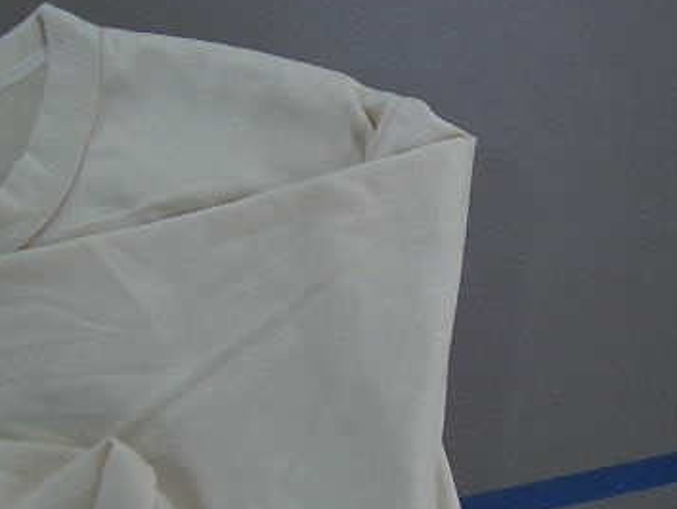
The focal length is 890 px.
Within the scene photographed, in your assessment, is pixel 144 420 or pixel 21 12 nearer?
pixel 144 420

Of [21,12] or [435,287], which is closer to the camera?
[435,287]

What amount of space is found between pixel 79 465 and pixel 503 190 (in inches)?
6.45

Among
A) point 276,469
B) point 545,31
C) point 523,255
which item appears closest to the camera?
point 276,469

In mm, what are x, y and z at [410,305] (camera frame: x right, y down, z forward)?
(23, 16, 288)

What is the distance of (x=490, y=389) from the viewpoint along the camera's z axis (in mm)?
287

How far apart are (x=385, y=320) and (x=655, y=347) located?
0.093m

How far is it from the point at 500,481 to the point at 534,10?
0.553ft

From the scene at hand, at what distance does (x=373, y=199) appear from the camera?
29.4 cm

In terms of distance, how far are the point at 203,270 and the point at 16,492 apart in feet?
0.287

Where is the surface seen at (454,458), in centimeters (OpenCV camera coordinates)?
(3.7, 6.6, 28.1)

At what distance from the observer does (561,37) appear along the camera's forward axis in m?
0.323

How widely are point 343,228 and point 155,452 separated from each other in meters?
0.092

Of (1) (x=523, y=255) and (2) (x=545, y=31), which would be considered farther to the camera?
(2) (x=545, y=31)

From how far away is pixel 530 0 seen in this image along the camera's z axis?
1.069 ft

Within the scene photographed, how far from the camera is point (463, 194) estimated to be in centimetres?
28.9

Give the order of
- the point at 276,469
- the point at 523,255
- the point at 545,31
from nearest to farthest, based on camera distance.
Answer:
1. the point at 276,469
2. the point at 523,255
3. the point at 545,31

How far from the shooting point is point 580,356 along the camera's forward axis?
29.1 centimetres

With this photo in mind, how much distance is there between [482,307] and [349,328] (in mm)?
46

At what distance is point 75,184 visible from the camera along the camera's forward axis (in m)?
0.303

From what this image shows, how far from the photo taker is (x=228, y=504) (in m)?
0.275

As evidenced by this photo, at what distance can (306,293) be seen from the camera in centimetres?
29.3

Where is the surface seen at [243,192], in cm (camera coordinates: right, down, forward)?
(-3.1, -2.0, 30.4)
